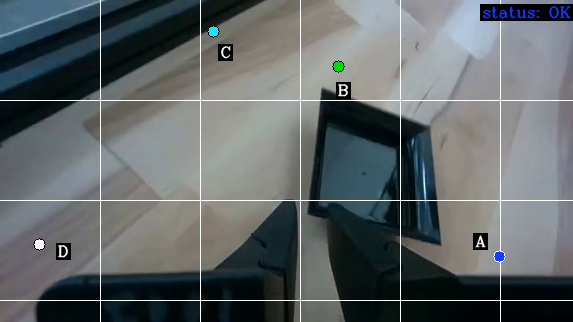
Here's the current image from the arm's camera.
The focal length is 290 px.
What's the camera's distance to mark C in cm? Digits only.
14.8
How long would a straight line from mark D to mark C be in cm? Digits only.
11.6
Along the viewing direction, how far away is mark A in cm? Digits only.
15.1
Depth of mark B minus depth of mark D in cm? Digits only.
7.9
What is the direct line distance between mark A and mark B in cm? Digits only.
13.4
